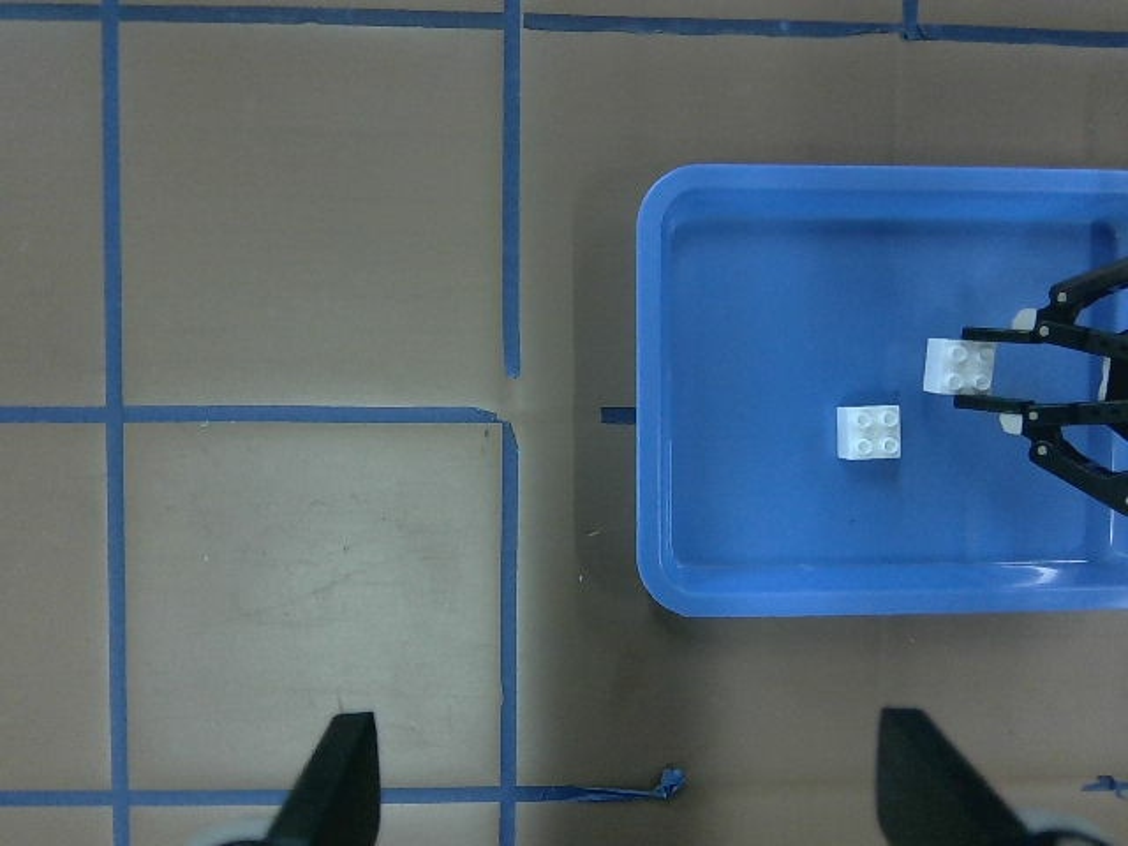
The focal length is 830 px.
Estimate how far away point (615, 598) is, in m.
0.52
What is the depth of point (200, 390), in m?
0.49
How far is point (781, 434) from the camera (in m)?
0.51
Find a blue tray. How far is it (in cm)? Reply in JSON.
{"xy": [679, 531], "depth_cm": 51.1}
